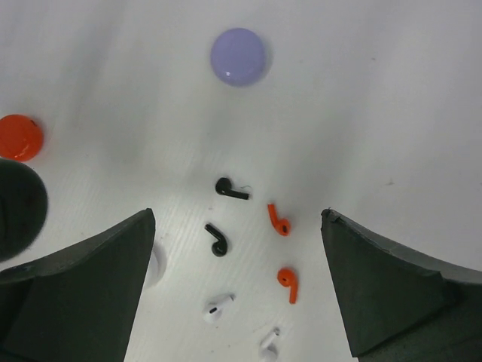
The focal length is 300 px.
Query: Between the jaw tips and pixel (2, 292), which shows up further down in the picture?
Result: pixel (2, 292)
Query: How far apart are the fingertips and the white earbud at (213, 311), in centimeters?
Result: 16.1
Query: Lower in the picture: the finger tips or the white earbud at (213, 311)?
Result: the white earbud at (213, 311)
